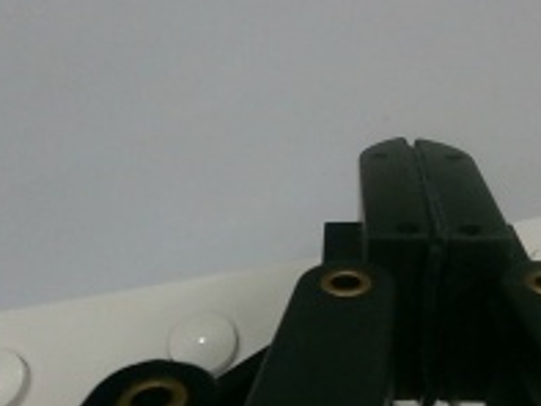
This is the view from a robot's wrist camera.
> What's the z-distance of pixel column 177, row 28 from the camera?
About 24.5 cm.
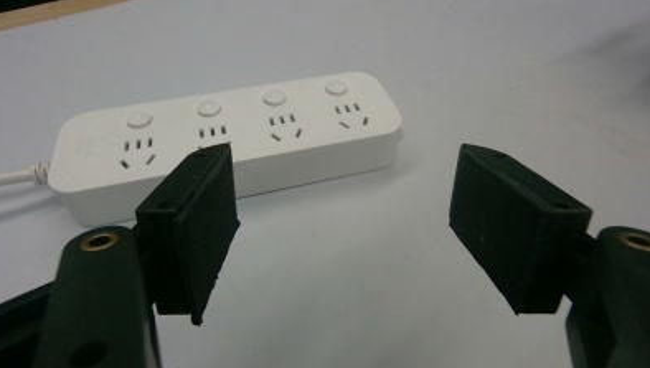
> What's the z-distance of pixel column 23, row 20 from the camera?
About 39.1 cm.
